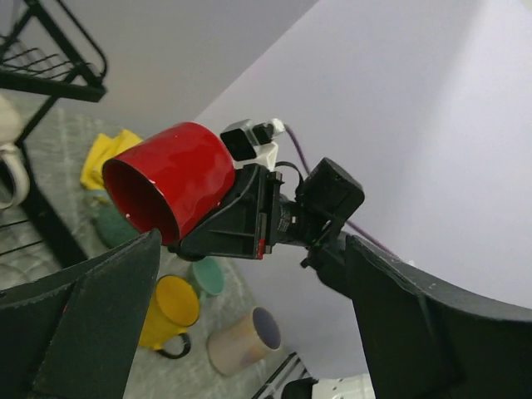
Prompt: Which one is less deep in the scene, the red cup at <165, 183> or the yellow cup at <174, 303>? Reply in plain English.
Response: The red cup, I think.

Prompt: The pinkish-beige cup at <241, 344>: how wide? Reply in plain English.
Response: That'd be about 2.9 in.

Prompt: What's the overall length of the pinkish-beige cup at <241, 344>? Reply in plain English.
Response: Looks like 5.5 in.

